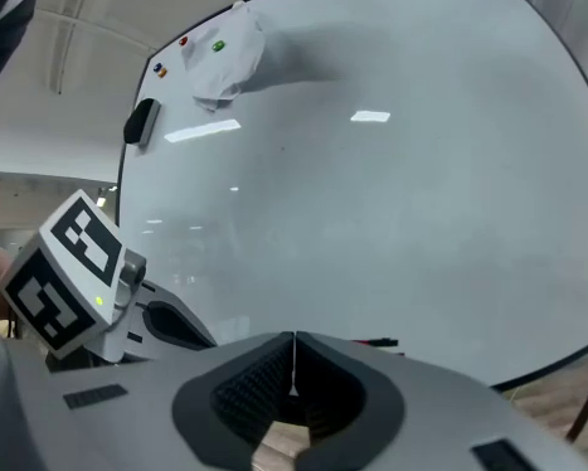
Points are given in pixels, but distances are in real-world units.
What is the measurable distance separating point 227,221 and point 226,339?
0.628 feet

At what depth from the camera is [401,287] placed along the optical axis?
204 millimetres

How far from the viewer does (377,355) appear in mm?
76

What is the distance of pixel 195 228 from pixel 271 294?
16.8 cm

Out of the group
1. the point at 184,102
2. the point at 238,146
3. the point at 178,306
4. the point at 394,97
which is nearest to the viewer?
the point at 178,306

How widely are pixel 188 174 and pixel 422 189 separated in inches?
14.35

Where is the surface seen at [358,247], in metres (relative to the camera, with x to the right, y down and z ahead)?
(0.077, 0.014, 0.221)

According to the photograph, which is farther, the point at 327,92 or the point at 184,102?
the point at 184,102

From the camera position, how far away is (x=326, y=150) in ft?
0.78

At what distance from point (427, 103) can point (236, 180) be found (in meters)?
0.29

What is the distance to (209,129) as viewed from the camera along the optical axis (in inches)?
11.71

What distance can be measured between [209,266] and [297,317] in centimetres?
16.0

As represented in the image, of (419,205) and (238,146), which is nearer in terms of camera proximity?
(419,205)

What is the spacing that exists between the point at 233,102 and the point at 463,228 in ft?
1.30

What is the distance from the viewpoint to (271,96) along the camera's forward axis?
264 millimetres

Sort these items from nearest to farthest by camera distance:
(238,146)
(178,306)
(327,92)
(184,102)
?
(178,306) < (327,92) < (238,146) < (184,102)

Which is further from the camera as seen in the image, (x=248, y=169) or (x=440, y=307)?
(x=248, y=169)

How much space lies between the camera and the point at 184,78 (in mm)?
333

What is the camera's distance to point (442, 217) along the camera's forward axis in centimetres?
19.1

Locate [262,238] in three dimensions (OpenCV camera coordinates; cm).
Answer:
(-4.3, 0.4, 25.9)

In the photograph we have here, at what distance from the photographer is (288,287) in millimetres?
246

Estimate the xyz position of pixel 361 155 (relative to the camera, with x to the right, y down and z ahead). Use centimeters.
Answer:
(8.6, -10.1, 22.3)

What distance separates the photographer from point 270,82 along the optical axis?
266 mm
